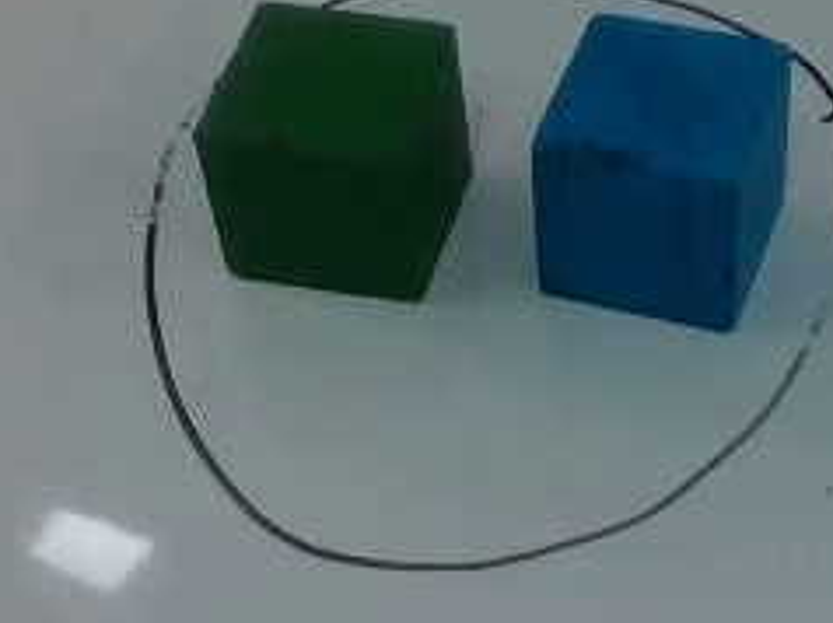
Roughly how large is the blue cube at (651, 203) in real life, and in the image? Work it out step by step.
Physical span ≈ 6.8 cm
Edge pixels: (630, 313), (684, 31)
Span in pixels = √((684 - 630)² + (313 - 31)²) = 287 px
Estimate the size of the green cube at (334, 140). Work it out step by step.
Physical span ≈ 6.7 cm
Edge pixels: (316, 288), (350, 14)
Span in pixels = √((350 - 316)² + (288 - 14)²) = 276 px
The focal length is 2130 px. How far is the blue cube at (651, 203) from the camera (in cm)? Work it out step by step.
Distance = focal length × physical span / span in pixels = 2130 × 6.8 / 287 = 50.5 cm
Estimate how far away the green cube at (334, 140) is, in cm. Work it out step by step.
Distance = focal length × physical span / span in pixels = 2130 × 6.7 / 276 = 51.7 cm
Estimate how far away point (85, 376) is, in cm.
51.2
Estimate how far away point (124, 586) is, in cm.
47.0
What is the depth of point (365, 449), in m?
0.493
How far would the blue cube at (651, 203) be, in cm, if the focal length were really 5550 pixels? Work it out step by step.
Distance = focal length × physical span / span in pixels = 5550 × 6.8 / 287 = 131.5 cm
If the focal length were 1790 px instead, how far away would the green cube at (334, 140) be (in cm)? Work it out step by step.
Distance = focal length × physical span / span in pixels = 1790 × 6.7 / 276 = 43.5 cm
